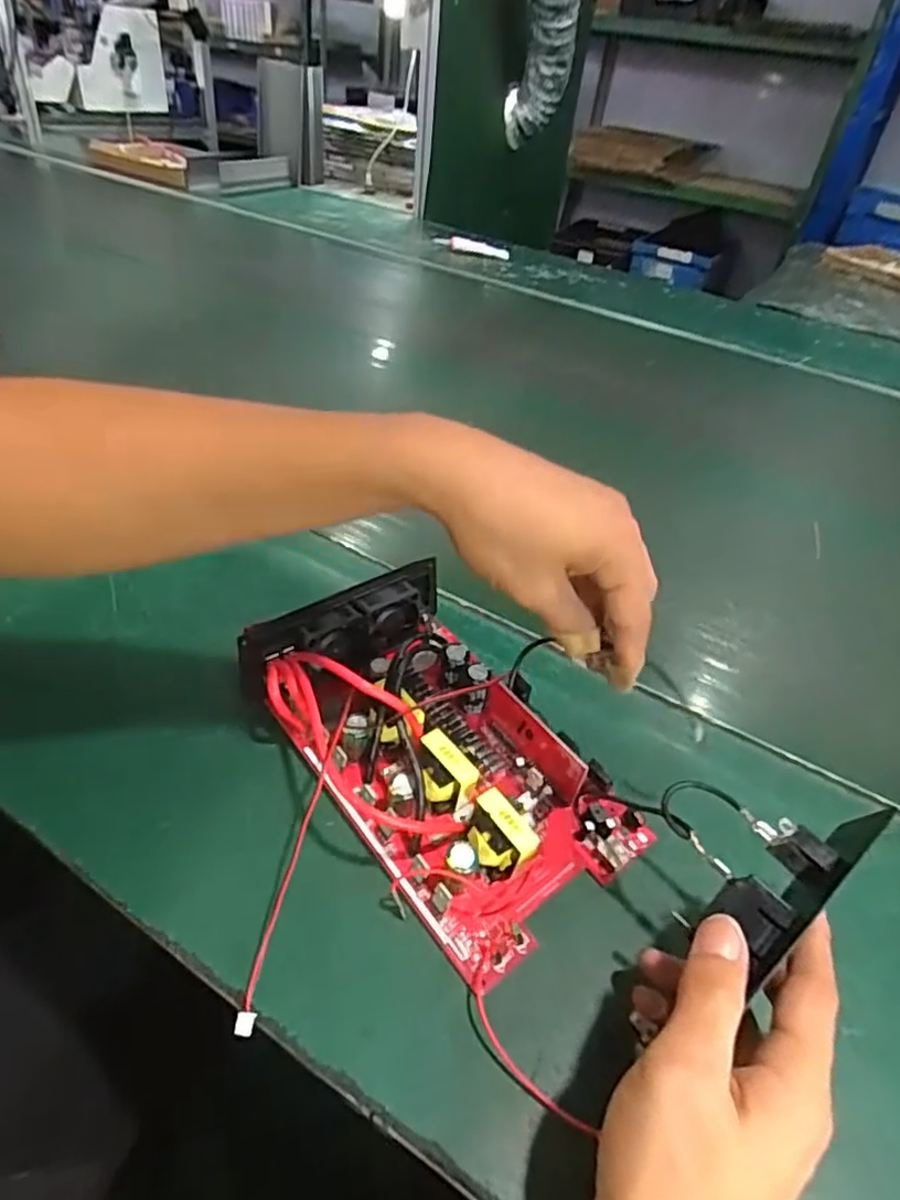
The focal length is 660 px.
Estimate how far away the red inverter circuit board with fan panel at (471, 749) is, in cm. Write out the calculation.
Opposite edges: (252, 624), (524, 959)
True size ≈ 23.9 cm
Apparent size = √((524 − 252)² + (959 − 624)²) = 432 px
Depth = focal length × true size ÷ apparent size = 660 × 23.9 ÷ 432 = 36.5 cm
